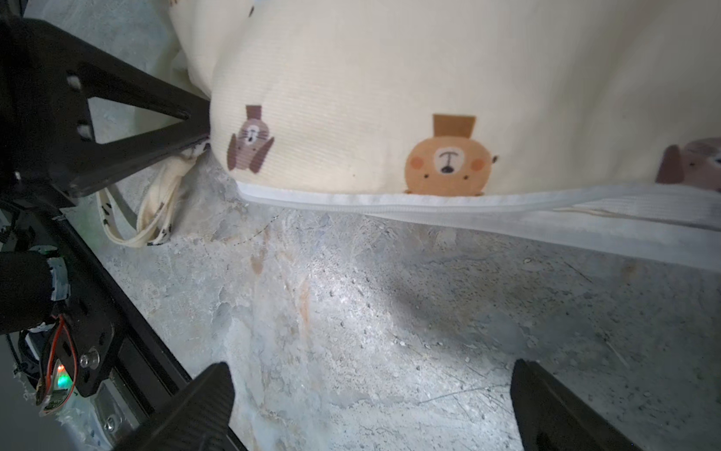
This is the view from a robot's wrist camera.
Checking the point at (349,64) against the point at (499,298), the farther from the camera turns out to be the point at (499,298).
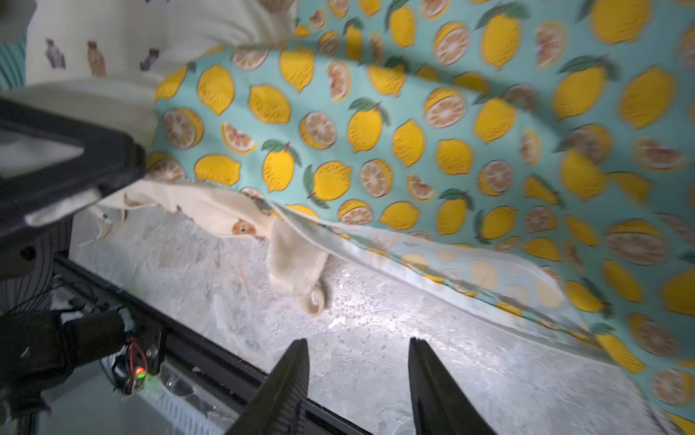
Checking the point at (130,324) against the point at (250,352), the farther from the camera turns out to be the point at (130,324).
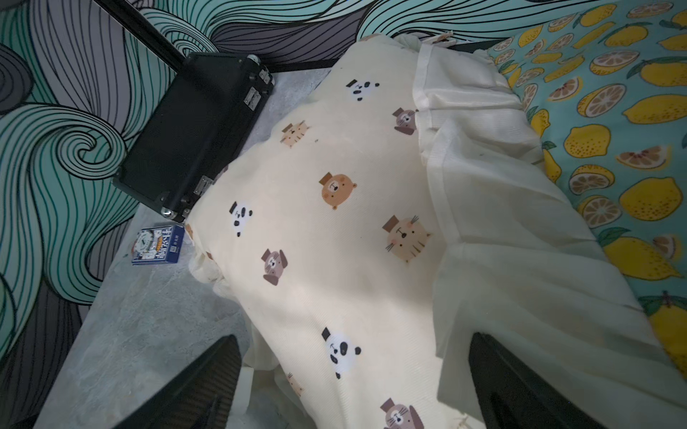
Checking the point at (415,131) against the point at (269,63), the farther from the camera turns out to be the point at (269,63).
